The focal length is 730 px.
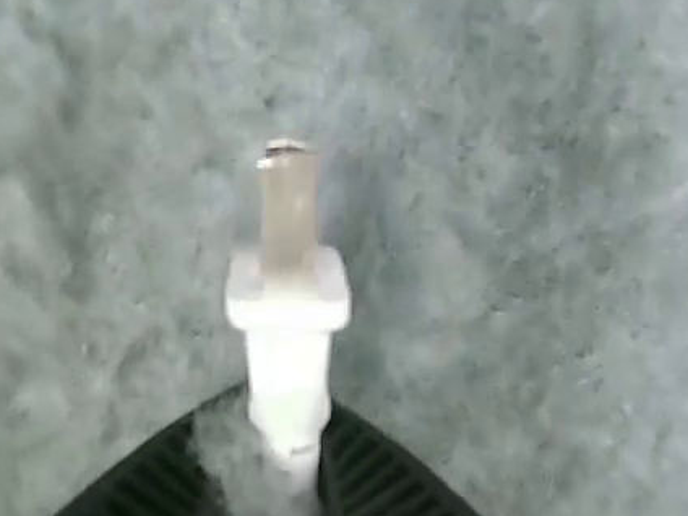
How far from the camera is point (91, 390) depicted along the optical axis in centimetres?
12.8

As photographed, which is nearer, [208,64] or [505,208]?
[208,64]

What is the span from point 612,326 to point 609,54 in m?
0.06

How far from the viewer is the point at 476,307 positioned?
0.14m

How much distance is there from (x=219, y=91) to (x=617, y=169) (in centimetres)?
7.7

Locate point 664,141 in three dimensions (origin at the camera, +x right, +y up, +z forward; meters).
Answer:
(0.061, 0.022, 0.143)

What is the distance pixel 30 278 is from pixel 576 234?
10.0 cm

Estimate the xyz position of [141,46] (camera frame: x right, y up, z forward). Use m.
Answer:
(-0.031, 0.033, 0.115)

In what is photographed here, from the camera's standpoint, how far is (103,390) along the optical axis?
128 mm

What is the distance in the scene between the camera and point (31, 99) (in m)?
0.11

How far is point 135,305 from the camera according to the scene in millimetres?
126

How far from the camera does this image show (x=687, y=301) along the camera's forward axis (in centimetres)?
15.6

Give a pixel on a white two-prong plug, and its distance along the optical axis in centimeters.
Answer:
[288, 305], 9.8 centimeters

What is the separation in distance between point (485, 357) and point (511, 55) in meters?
0.06

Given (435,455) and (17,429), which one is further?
(435,455)

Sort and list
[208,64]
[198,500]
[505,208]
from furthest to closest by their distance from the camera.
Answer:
[505,208] → [208,64] → [198,500]

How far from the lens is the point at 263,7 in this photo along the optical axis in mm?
118

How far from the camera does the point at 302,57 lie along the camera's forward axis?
0.12m
